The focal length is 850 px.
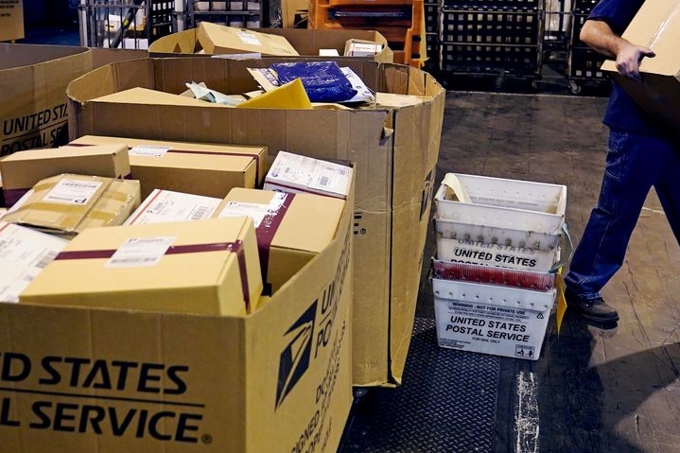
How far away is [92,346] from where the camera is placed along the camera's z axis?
3.56 feet

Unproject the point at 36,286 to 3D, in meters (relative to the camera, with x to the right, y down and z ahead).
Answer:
(-0.41, 0.08, 1.15)

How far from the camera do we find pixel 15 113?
250 centimetres

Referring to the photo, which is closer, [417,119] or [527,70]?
[417,119]

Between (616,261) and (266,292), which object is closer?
(266,292)

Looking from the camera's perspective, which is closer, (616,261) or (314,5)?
(616,261)

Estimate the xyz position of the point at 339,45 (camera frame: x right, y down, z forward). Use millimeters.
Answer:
(-5, -815, 3849)

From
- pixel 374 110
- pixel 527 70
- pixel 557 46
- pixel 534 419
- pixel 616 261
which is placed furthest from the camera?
pixel 557 46

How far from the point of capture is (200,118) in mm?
2079

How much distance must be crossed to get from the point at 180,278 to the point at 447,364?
1770mm

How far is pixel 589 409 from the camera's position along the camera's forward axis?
8.25 ft

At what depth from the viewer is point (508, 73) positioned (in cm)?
821

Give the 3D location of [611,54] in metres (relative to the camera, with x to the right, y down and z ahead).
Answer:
(0.88, -0.56, 2.78)

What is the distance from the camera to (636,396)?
8.52 ft

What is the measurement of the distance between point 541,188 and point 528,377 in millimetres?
766

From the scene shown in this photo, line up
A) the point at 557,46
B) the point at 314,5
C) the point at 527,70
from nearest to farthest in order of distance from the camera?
the point at 314,5 → the point at 527,70 → the point at 557,46

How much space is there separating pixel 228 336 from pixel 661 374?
209 cm

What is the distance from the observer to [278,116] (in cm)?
203

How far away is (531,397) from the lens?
2578 millimetres

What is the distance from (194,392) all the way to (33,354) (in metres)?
0.22

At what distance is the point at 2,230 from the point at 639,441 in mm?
1774

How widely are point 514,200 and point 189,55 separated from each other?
1.28 m

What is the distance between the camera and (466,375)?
2.69 m
